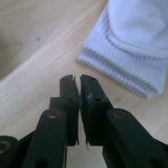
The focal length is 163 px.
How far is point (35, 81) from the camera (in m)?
0.13
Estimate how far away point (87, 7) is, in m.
0.15
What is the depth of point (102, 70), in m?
0.14
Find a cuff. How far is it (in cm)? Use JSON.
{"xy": [127, 70], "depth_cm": 13.0}
